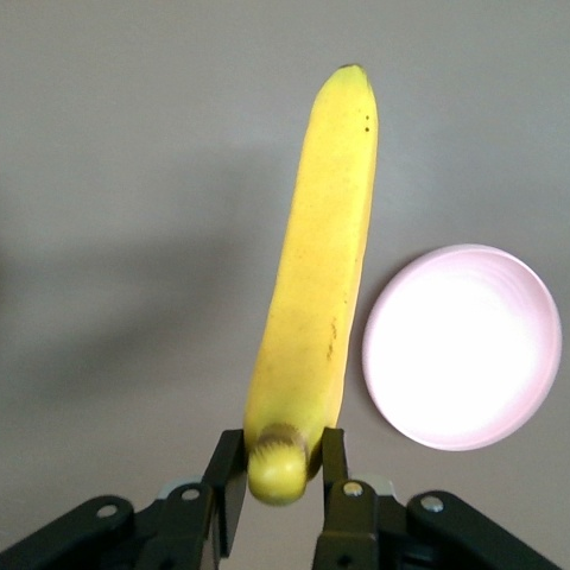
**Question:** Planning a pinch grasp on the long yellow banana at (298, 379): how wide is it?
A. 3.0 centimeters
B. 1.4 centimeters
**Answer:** A

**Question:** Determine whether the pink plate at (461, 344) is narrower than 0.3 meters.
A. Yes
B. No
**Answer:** A

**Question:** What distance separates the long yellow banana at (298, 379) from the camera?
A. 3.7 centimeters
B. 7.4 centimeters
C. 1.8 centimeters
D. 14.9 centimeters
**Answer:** D

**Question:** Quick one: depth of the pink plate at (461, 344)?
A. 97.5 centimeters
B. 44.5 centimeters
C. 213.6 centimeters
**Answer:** B

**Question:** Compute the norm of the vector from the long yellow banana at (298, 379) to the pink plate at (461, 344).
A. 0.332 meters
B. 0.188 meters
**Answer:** A

